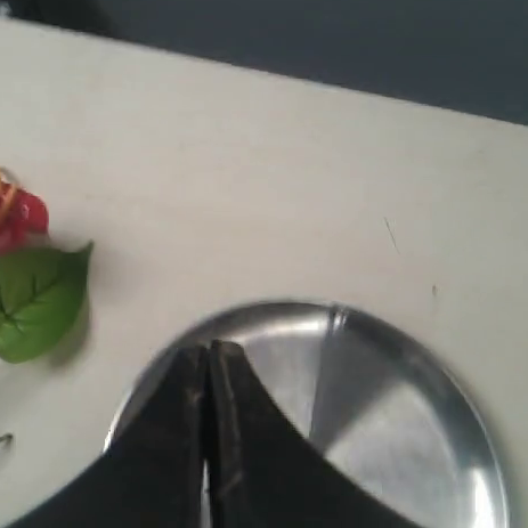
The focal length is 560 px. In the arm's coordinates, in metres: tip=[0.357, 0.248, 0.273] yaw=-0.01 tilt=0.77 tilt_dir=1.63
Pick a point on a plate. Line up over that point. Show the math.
Plate: pixel (358, 387)
Where the gripper would land: (225, 449)
Offset right in the picture ≈ 0.094 m
Offset up in the picture ≈ 0.042 m
Picture right, in the arm's axes = (cos(yaw), sin(yaw)) = (cos(-0.01), sin(-0.01)) = (1.000, -0.010)
Picture up, in the arm's axes = (-sin(yaw), cos(yaw)) = (0.010, 1.000)
Move = offset right × picture right + offset up × picture up = 0.094 × (1.000, -0.010) + 0.042 × (0.010, 1.000) = (0.094, 0.041) m
Goal = tip + move = (0.357, 0.248) + (0.094, 0.041) = (0.451, 0.289) m
Length of the move = √(0.094² + 0.041²) = 0.103 m
Lined up before moving (within 0.02 m)? 0.103 ≥ 0.02, so no
